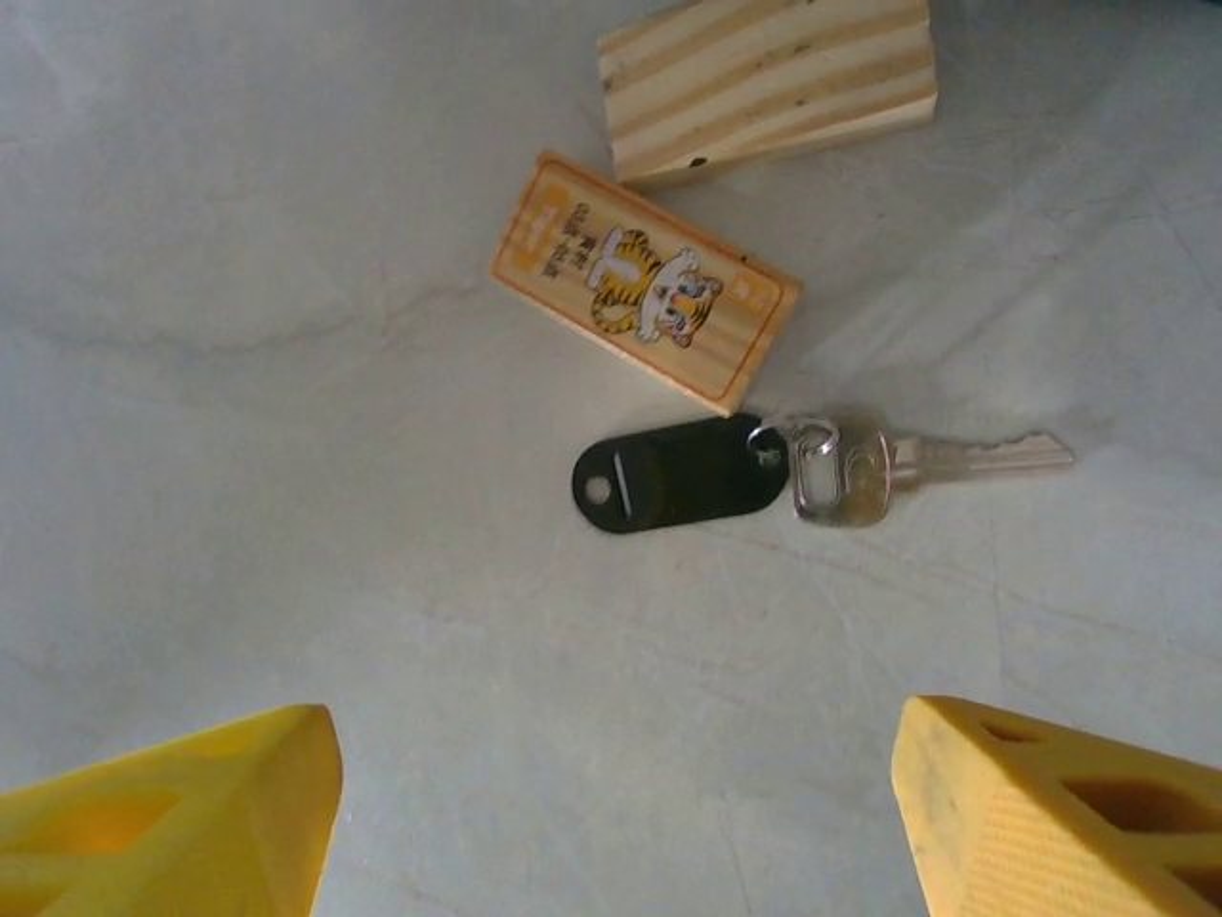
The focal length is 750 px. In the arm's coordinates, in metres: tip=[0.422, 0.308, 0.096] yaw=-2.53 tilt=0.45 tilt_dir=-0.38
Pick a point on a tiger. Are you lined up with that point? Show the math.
Tiger: pixel (659, 297)
Going straight down, the gripper lands at: (701, 588)
Offset right in the image ≈ -0.005 m
Offset up in the image ≈ 0.062 m
Image right, in the arm's axes = (cos(yaw), sin(yaw)) = (cos(-2.53), sin(-2.53)) = (-0.819, -0.574)
Image up, in the arm's axes = (-sin(yaw), cos(yaw)) = (0.574, -0.819)
Move = offset right × image right + offset up × image up = -0.005 × (-0.819, -0.574) + 0.062 × (0.574, -0.819) = (0.040, -0.048) m
Goal = tip + move = (0.422, 0.308) + (0.040, -0.048) = (0.462, 0.260) m
Distance to move = √(0.040² + (-0.048)²) = 0.062 m
Lined up (within 0.02 m)? 0.062 ≥ 0.02, so no
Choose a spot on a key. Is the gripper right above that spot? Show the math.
Key: pixel (850, 463)
Going straight down, the gripper lands at: (701, 588)
Offset right in the image ≈ 0.032 m
Offset up in the image ≈ 0.029 m
Image right, in the arm's axes = (cos(yaw), sin(yaw)) = (cos(-2.53), sin(-2.53)) = (-0.819, -0.574)
Image up, in the arm's axes = (-sin(yaw), cos(yaw)) = (0.574, -0.819)
Move = offset right × image right + offset up × image up = 0.032 × (-0.819, -0.574) + 0.029 × (0.574, -0.819) = (-0.010, -0.042) m
Goal = tip + move = (0.422, 0.308) + (-0.010, -0.042) = (0.412, 0.266) m
Distance to move = √((-0.010)² + (-0.042)²) = 0.043 m
Lined up (within 0.02 m)? 0.043 ≥ 0.02, so no
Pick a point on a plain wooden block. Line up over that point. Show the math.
Plain wooden block: pixel (715, 85)
Going straight down, the gripper lands at: (701, 588)
Offset right in the image ≈ 0.006 m
Offset up in the image ≈ 0.101 m
Image right, in the arm's axes = (cos(yaw), sin(yaw)) = (cos(-2.53), sin(-2.53)) = (-0.819, -0.574)
Image up, in the arm's axes = (-sin(yaw), cos(yaw)) = (0.574, -0.819)
Move = offset right × image right + offset up × image up = 0.006 × (-0.819, -0.574) + 0.101 × (0.574, -0.819) = (0.053, -0.086) m
Goal = tip + move = (0.422, 0.308) + (0.053, -0.086) = (0.475, 0.222) m
Distance to move = √(0.053² + (-0.086)²) = 0.101 m
Lined up to begin with (within 0.02 m)? 0.101 ≥ 0.02, so no
